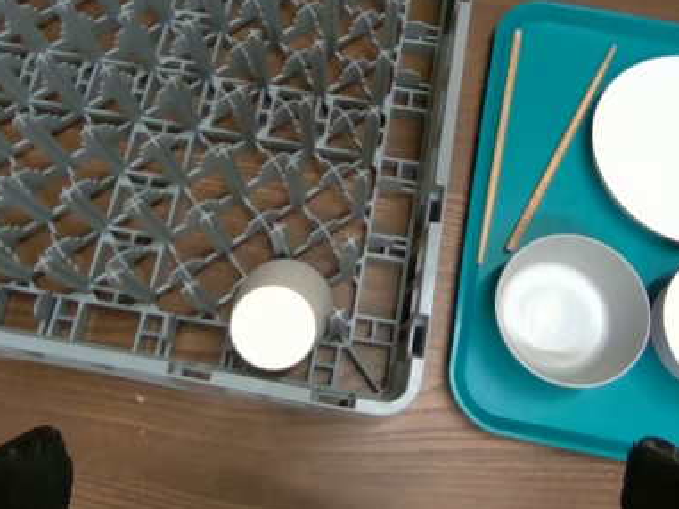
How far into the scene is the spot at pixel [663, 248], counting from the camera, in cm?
50.3 centimeters.
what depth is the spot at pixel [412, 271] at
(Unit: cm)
46.5 centimeters.
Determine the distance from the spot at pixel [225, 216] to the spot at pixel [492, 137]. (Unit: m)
0.250 meters.
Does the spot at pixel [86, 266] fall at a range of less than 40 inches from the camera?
Yes.
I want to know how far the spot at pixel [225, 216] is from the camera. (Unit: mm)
499 millimeters.
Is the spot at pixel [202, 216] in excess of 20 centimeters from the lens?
Yes.
